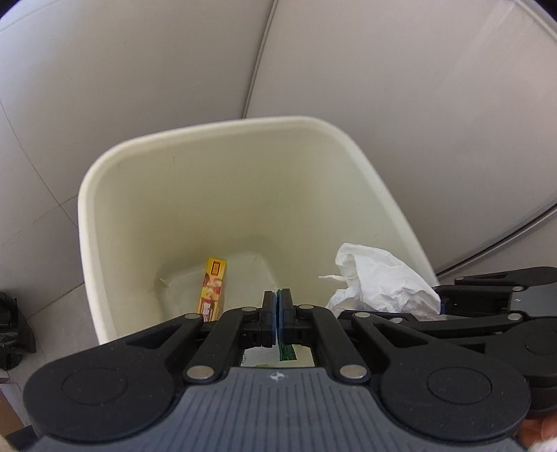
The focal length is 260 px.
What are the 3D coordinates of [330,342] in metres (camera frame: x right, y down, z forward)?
(0.017, 0.033, 0.074)

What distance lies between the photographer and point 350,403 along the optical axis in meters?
0.05

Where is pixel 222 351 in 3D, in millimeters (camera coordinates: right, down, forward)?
(-16, 34, 70)

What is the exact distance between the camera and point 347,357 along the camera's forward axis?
6.6 cm

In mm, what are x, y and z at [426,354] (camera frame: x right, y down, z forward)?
(45, 35, 61)

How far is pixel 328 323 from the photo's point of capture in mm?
85

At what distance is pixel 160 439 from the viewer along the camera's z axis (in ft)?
0.12

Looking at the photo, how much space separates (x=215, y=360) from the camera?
65mm

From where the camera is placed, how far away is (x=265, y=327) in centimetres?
9.2

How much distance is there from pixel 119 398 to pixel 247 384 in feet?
0.11

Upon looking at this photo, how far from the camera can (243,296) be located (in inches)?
12.67

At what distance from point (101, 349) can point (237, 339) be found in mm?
46

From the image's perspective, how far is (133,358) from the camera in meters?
0.06

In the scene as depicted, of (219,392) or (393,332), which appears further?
(393,332)

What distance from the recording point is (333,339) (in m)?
0.07

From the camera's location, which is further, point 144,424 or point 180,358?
point 180,358

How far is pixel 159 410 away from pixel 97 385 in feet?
0.07

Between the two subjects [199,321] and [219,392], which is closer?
[219,392]

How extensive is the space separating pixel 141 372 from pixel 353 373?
0.06 meters

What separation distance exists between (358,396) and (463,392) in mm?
29

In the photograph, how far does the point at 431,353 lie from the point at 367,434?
0.117ft
